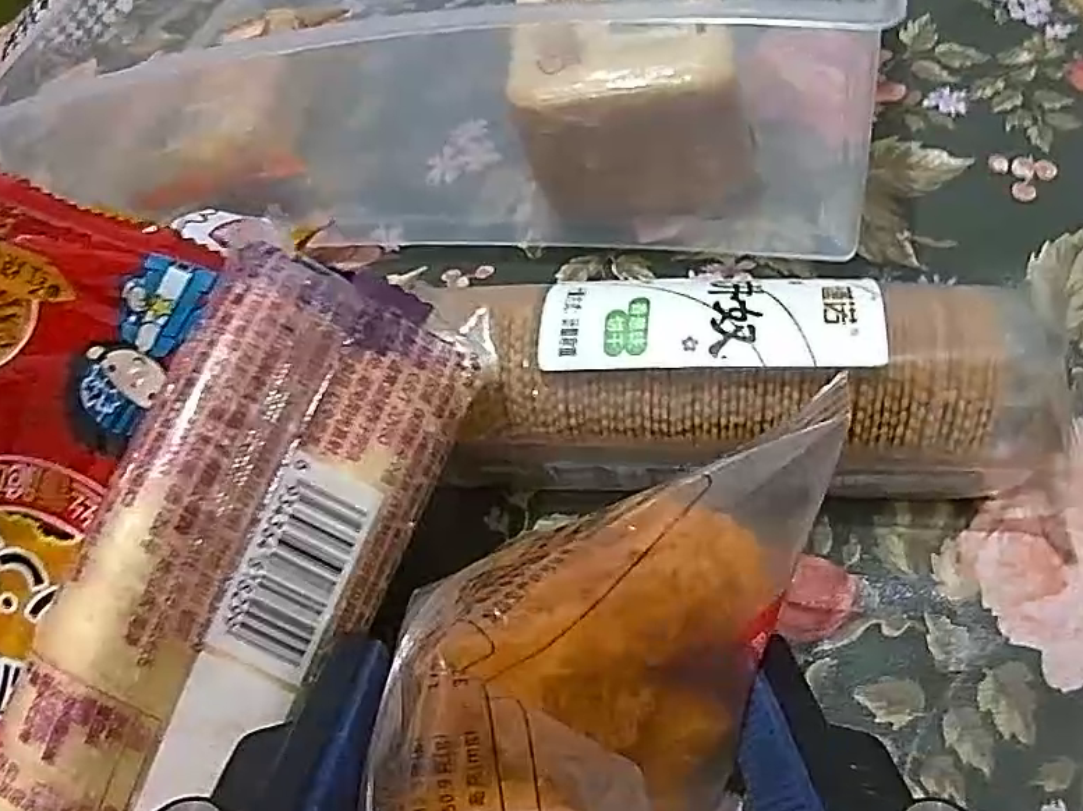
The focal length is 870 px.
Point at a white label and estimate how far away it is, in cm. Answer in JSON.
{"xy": [699, 322], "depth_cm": 14.1}
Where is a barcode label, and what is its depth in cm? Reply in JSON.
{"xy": [318, 516], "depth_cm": 12.0}
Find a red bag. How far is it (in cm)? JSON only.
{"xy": [63, 308], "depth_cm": 12.7}
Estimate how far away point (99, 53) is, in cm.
24.3
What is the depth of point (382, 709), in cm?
10.2
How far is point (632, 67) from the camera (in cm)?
15.5
